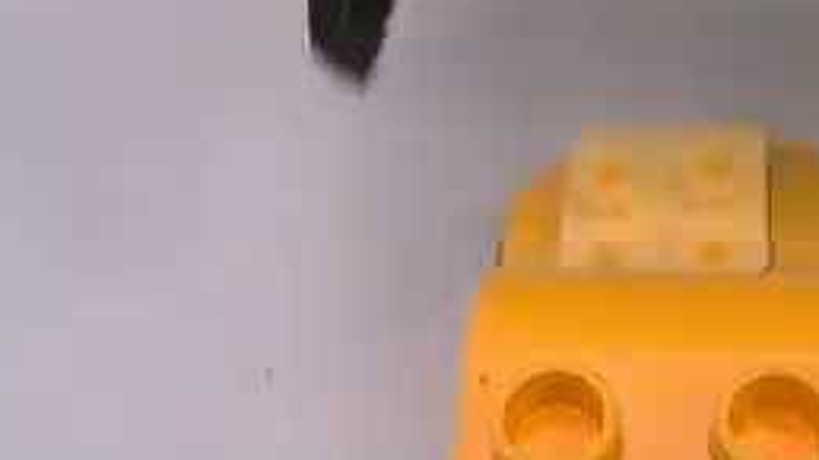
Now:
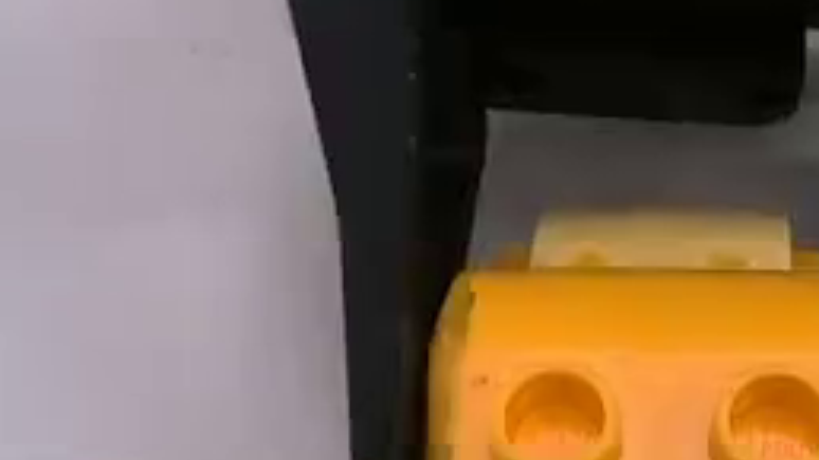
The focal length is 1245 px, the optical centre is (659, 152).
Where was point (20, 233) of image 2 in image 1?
[181, 185]
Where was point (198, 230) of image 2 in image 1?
[318, 170]
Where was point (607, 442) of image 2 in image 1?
moved
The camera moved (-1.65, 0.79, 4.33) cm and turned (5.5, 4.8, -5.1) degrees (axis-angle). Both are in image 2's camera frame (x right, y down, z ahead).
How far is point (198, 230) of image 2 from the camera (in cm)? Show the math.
Match in image 1: (318, 170)
Lens distortion: small
Corrected for the turn = (318, 170) rotated by (-5.5, -4.8, 5.1) degrees = (195, 256)
Disparity in y = 256 − 230 = 26 px
Pixels from centre = 256 − 152 = 104 px
Depth = (focal length × move down − pixels from centre × move ahead) / disparity = (1245 × 0.79 − 104 × 4.33) / 26 = (983.55 − 450.32) / 26 = 533.23 / 26 = 20.5 cm
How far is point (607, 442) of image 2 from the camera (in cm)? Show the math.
Match in image 1: it moved, so can't triangulate
Depth ≈ 8.9 cm
